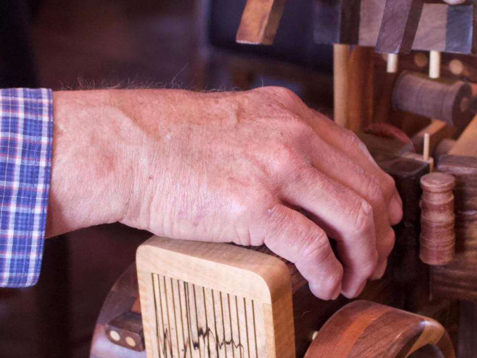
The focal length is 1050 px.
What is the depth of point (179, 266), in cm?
44.8
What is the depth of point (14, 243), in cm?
44.0
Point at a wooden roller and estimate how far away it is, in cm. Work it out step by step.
Location: (438, 219)
Endpoints: (437, 265), (438, 172)
Apparent size = √((438 − 437)² + (265 − 172)²) = 93 px
True size ≈ 4.3 cm
Depth = focal length × true size ÷ apparent size = 1050 × 4.3 ÷ 93 = 48.5 cm
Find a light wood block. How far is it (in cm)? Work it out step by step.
Location: (213, 301)
Endpoints: (138, 281), (293, 321)
Apparent size = √((293 − 138)² + (321 − 281)²) = 160 px
True size ≈ 6.8 cm
Depth = focal length × true size ÷ apparent size = 1050 × 6.8 ÷ 160 = 44.6 cm
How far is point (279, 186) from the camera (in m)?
0.45
